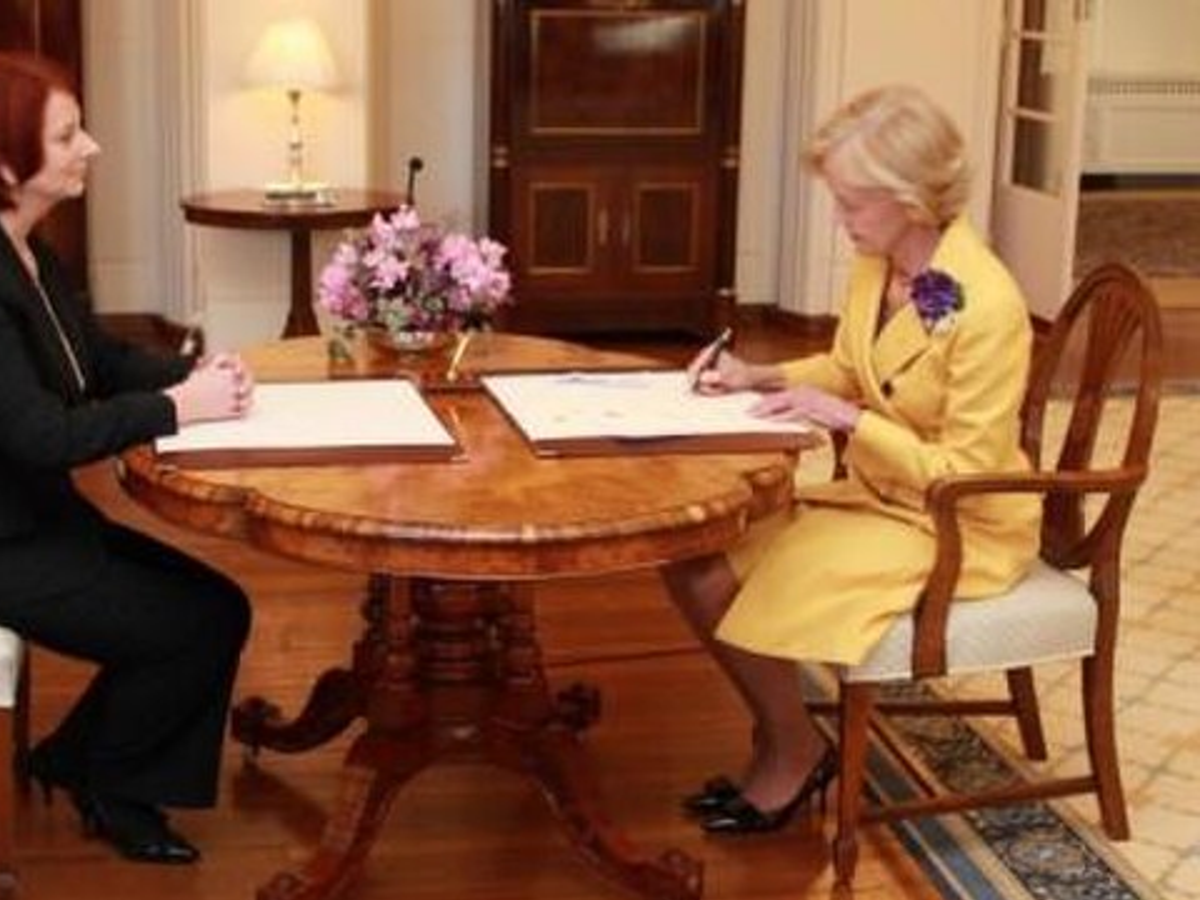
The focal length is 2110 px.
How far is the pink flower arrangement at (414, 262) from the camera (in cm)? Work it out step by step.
Edges: (319, 270), (513, 287)
Actual size parallel to the image plane ≈ 32.4 cm
Apparent size = √((513 - 319)² + (287 - 270)²) = 195 px
Distance = focal length × actual size / apparent size = 2110 × 32.4 / 195 = 350.6 cm
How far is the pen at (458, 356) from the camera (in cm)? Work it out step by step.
Edges: (467, 331), (448, 380)
Actual size parallel to the image plane ≈ 9.3 cm
Apparent size = √((467 - 448)² + (380 - 331)²) = 53 px
Distance = focal length × actual size / apparent size = 2110 × 9.3 / 53 = 370.2 cm
